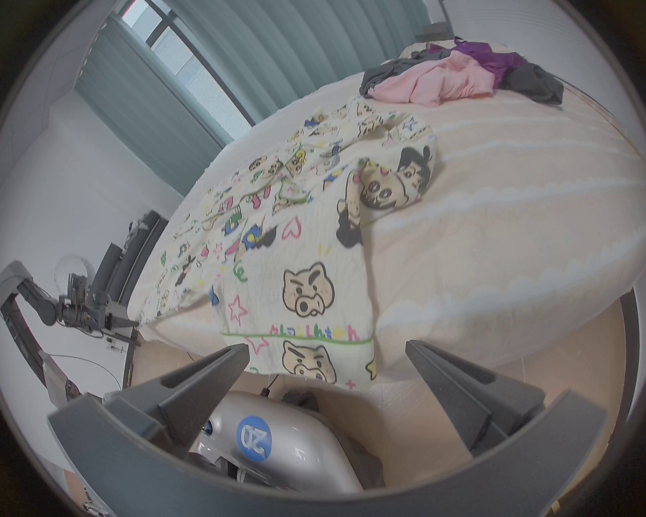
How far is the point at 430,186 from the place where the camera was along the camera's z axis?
0.14 m

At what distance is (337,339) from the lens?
110 millimetres

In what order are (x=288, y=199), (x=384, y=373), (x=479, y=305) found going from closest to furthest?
(x=479, y=305)
(x=384, y=373)
(x=288, y=199)

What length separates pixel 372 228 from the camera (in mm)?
137

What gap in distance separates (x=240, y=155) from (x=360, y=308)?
30.87 inches

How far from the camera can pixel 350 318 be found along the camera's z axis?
111 millimetres

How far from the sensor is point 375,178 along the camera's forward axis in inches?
5.73

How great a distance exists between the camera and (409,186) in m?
0.14

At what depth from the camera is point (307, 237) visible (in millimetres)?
149

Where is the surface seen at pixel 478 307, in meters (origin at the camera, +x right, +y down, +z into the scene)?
(0.097, 0.031, 0.083)

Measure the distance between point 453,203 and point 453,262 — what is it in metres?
0.06

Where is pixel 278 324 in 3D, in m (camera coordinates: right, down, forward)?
(-0.036, 0.054, 0.134)

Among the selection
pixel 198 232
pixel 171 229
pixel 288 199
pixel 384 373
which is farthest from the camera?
pixel 171 229

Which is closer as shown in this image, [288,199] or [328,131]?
[288,199]

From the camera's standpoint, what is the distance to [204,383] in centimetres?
4.9

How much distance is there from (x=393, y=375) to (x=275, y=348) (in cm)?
9.4

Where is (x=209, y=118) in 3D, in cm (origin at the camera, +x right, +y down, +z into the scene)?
(-112.8, -139.6, 124.3)

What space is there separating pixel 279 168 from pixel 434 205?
0.26 meters

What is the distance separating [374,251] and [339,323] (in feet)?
0.19

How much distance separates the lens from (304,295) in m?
0.14

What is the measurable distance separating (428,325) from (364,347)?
43mm

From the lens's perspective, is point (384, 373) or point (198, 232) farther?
point (198, 232)

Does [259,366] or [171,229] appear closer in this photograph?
[259,366]
